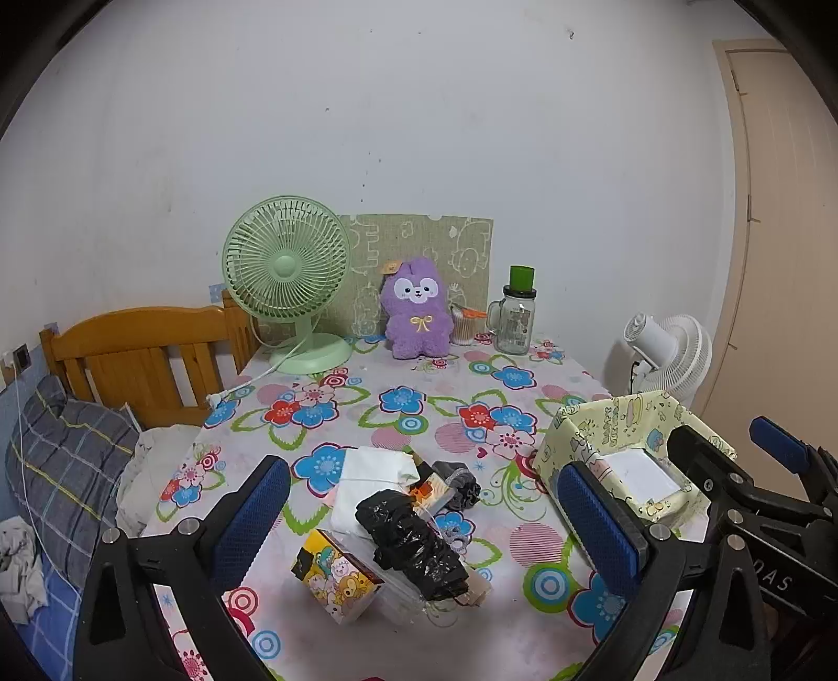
- estimated width of the purple plush @ (x=418, y=315): 5.1 inches.
- viewer distance to the green fan @ (x=288, y=283): 18.1 inches.
- spatial distance the small cartoon carton @ (x=335, y=574) to the green fan @ (x=288, y=283): 16.2 inches.
- distance from the cotton swab cup @ (x=464, y=328) to the crumpled black plastic bag @ (x=414, y=545): 20.9 inches.
- depth reading for the purple plush @ (x=418, y=315): 24.6 inches.
